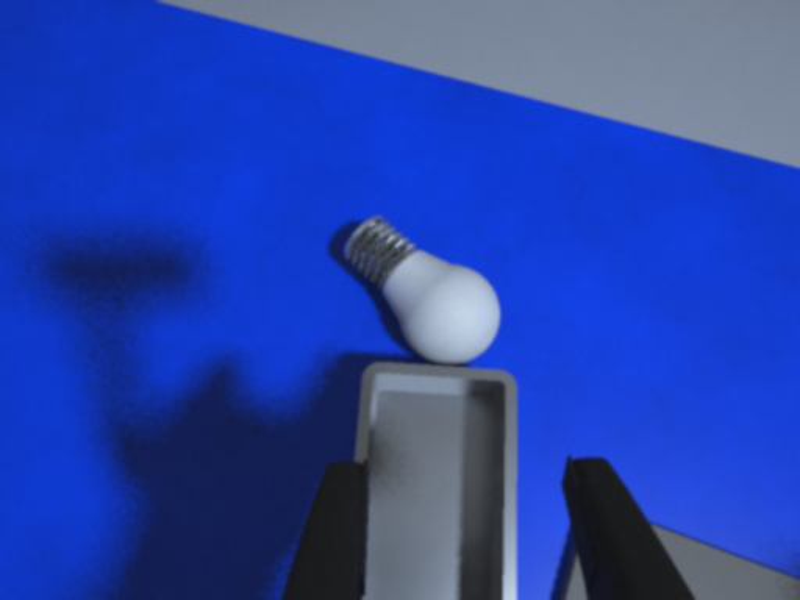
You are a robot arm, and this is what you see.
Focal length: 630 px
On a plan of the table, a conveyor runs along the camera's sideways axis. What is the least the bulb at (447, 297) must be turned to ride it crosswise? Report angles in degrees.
~43 deg
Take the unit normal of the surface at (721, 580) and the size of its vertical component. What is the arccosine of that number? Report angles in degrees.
~0 deg
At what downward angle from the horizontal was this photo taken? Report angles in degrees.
~70 deg
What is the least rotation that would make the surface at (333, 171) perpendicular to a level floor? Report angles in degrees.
~90 deg
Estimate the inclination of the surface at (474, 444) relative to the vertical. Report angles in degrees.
~90 deg
